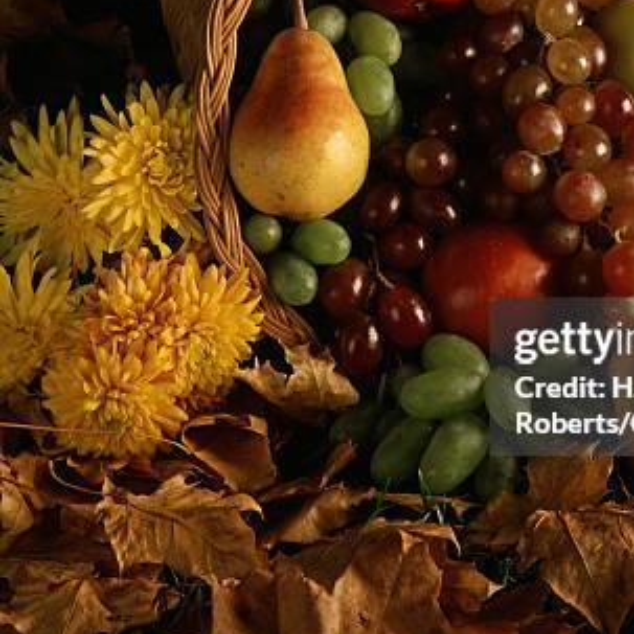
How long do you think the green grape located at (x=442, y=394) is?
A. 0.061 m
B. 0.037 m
B. 0.037 m
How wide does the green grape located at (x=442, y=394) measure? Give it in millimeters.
21 mm
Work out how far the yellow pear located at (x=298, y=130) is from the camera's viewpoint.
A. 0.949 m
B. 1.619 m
A. 0.949 m
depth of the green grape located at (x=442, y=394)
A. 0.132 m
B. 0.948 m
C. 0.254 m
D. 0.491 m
B. 0.948 m
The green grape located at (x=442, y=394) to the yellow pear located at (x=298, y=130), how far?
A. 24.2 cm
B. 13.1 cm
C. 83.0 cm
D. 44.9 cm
B. 13.1 cm
